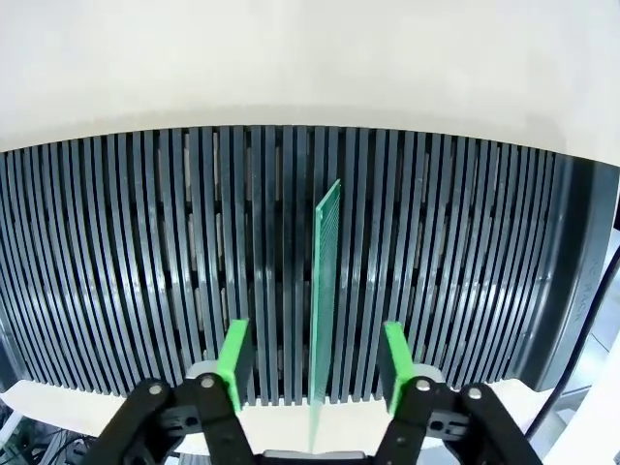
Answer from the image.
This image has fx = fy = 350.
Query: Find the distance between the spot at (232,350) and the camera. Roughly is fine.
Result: The depth is 0.12 meters.
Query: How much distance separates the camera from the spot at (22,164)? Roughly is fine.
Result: The depth is 0.16 meters.
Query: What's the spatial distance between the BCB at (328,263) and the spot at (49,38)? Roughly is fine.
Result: They're about 0.23 meters apart.
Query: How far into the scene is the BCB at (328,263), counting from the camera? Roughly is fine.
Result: I'd estimate 0.19 meters.
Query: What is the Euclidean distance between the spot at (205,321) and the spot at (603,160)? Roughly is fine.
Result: About 0.33 meters apart.
